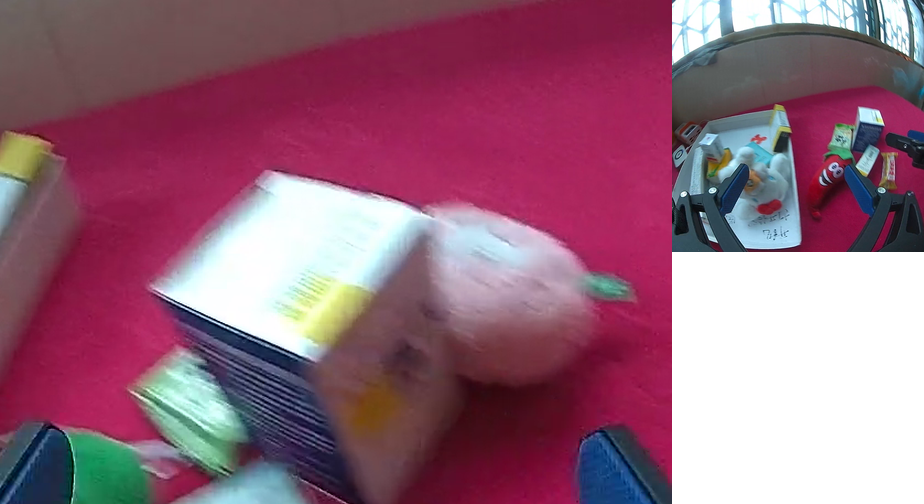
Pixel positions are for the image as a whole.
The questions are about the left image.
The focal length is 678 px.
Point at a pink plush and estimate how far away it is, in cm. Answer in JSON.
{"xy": [510, 295], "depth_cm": 18.8}
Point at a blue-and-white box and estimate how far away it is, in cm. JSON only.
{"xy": [323, 327], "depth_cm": 14.2}
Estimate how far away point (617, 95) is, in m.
0.326
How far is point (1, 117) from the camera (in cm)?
46.2
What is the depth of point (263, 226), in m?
0.174
